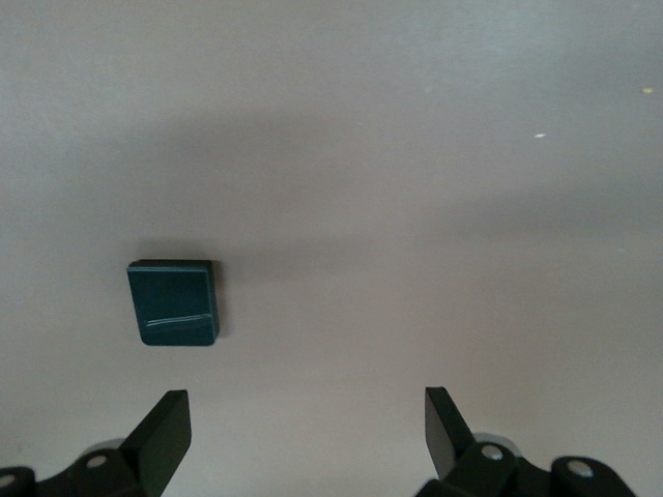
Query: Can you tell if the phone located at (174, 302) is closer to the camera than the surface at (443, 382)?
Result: Yes.
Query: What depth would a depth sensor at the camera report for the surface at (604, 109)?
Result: It's 31.4 centimeters away.
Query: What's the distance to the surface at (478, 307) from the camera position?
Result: The surface at (478, 307) sits about 38.1 centimeters away.
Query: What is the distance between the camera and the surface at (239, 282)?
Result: About 37.0 centimeters from the camera.
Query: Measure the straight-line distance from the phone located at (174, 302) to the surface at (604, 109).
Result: approx 39.3 centimeters
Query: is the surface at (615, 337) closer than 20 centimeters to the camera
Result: No.
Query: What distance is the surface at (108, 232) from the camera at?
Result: Maybe 35.2 centimeters.
